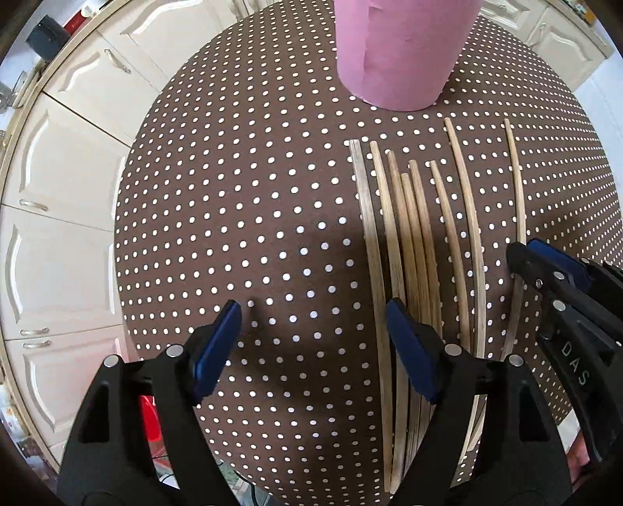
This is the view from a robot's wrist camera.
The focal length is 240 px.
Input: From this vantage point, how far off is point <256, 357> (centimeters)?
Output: 12.6
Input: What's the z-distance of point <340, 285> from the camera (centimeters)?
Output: 12.6
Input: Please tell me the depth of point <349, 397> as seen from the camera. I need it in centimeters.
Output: 11.7
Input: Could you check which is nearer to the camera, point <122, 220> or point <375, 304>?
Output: point <375, 304>
